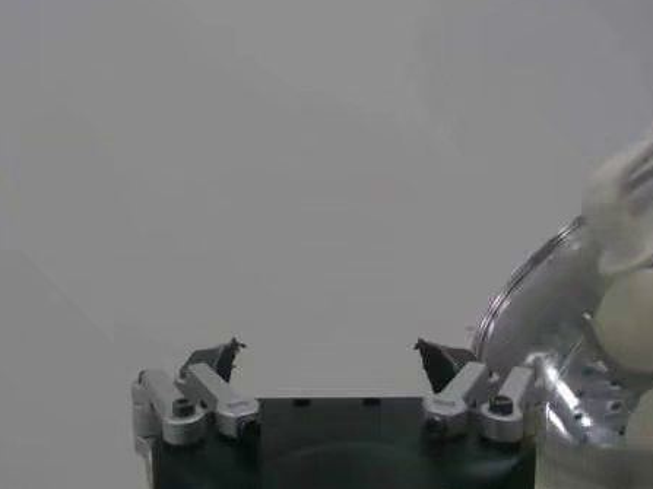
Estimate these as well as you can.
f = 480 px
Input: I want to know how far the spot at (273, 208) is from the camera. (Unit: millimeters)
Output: Somewhere near 537 millimeters.
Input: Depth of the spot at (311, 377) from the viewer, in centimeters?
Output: That's 52.3 centimeters.
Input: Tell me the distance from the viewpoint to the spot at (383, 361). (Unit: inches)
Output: Its depth is about 21.6 inches.
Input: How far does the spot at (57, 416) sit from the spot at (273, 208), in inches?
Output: I get 12.1 inches.
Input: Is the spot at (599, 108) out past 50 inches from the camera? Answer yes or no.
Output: No
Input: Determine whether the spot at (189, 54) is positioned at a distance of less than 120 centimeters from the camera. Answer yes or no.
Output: Yes
